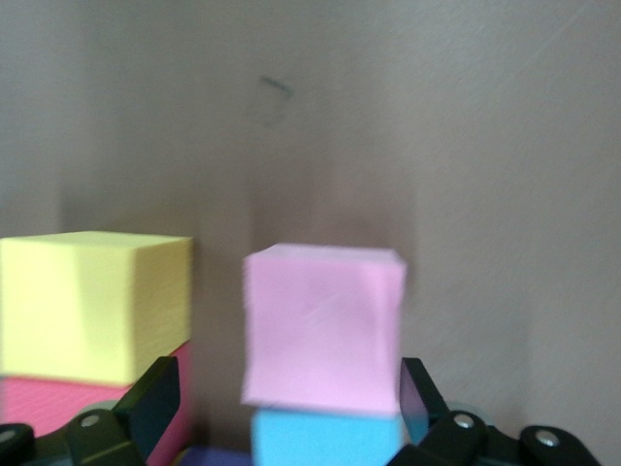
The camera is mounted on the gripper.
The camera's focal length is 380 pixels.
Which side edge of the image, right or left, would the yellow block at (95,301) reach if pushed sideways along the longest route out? right
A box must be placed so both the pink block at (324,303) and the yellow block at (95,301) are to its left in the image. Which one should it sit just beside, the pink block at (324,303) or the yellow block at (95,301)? the pink block
